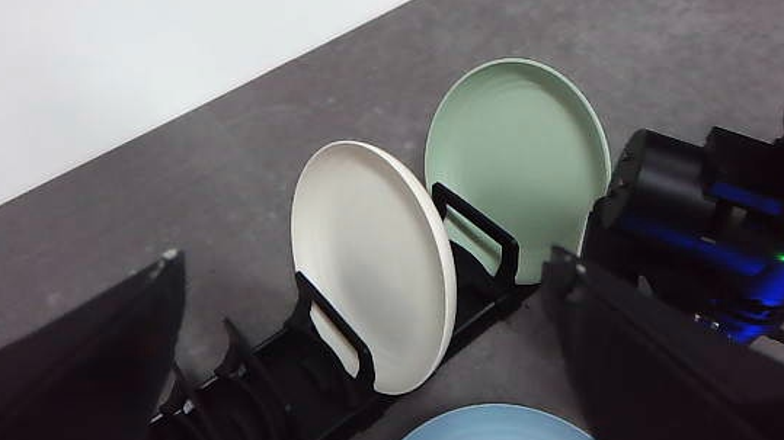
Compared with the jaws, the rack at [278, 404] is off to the left.
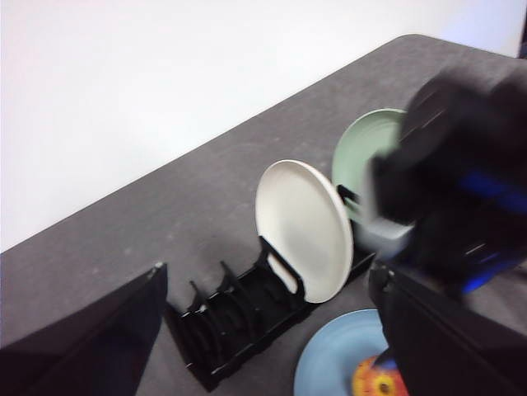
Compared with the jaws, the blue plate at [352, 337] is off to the right.
